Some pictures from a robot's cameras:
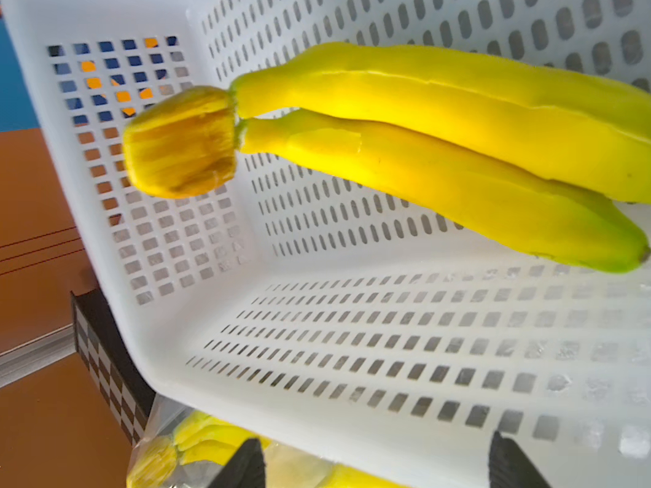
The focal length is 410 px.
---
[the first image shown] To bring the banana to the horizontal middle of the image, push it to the left.
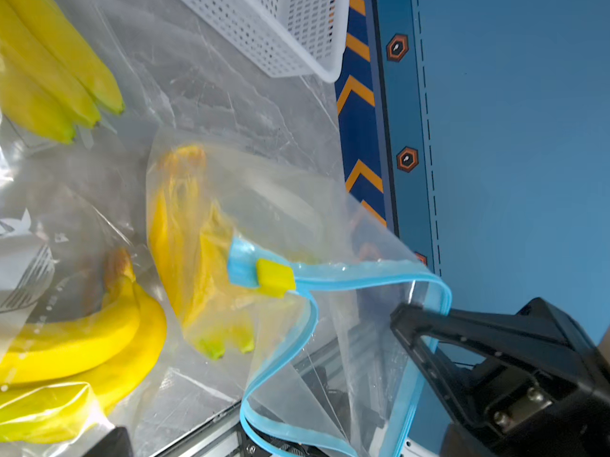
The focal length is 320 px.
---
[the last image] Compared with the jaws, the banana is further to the left in the image.
